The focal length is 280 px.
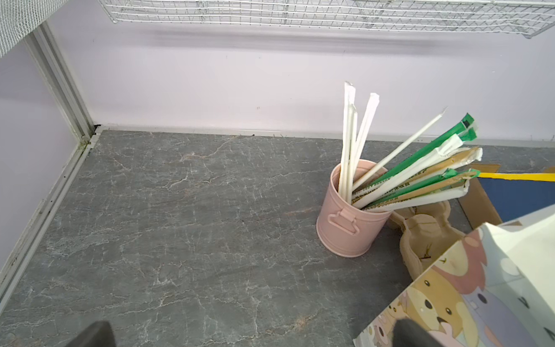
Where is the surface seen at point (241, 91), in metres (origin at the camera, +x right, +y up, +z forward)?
(-0.078, 0.162, 0.594)

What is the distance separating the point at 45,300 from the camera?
366 millimetres

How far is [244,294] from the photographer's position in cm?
40.6

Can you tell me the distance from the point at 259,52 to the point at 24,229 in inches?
20.99

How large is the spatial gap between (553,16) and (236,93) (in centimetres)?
46.7

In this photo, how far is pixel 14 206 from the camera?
443mm

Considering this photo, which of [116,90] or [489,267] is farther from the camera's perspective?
[116,90]

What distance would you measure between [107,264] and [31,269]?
0.114 meters

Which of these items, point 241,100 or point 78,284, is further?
point 241,100

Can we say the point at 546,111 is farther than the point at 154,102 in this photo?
Yes

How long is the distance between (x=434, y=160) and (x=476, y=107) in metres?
0.402

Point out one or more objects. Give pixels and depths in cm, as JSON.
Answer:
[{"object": "bag", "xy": [518, 312], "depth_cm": 17.9}]

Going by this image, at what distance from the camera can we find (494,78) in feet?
2.002

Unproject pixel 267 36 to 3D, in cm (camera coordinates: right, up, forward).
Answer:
(-2.1, 23.5, 52.5)

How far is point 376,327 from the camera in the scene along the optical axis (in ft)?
1.070

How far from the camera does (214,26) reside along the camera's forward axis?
0.508 meters

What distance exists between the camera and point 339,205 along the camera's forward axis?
1.307 ft

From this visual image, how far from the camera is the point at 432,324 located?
9.70 inches
